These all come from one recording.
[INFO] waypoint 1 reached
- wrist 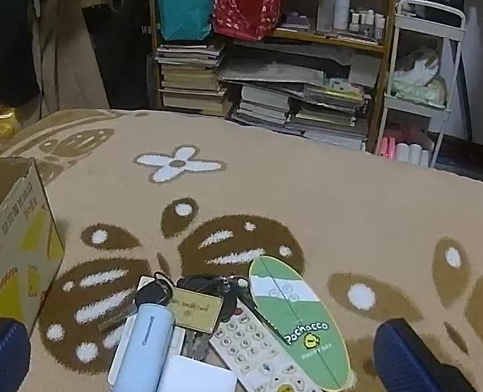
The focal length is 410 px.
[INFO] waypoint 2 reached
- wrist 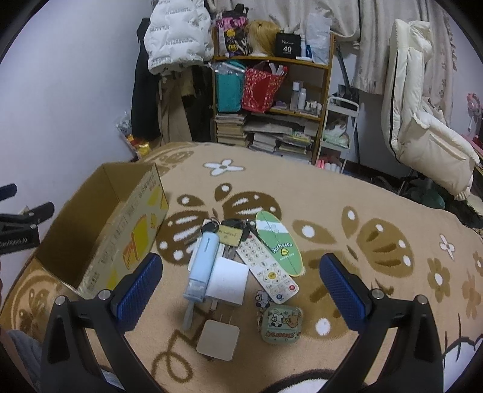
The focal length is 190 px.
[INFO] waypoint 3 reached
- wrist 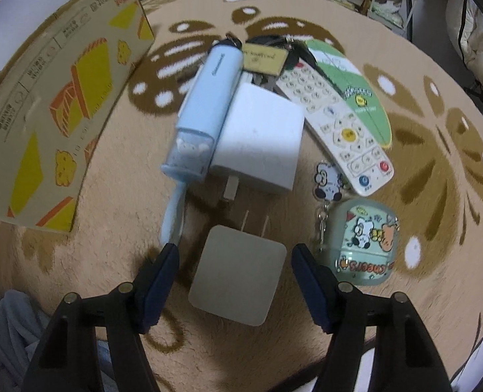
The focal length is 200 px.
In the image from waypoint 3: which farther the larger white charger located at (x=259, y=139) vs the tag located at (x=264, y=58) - the tag
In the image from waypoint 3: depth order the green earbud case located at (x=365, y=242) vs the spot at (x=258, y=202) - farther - the spot at (x=258, y=202)
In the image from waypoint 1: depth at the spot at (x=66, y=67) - 44 inches
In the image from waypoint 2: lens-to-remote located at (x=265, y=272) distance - 10 inches
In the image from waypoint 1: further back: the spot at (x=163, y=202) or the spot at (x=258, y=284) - the spot at (x=163, y=202)
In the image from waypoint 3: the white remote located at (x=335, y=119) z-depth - 5 inches
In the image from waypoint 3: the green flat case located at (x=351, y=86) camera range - 6 inches
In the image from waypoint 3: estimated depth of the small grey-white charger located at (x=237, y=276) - 4 inches
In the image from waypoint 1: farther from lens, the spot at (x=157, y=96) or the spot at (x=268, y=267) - the spot at (x=157, y=96)
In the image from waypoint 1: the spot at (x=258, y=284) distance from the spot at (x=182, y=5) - 36 inches
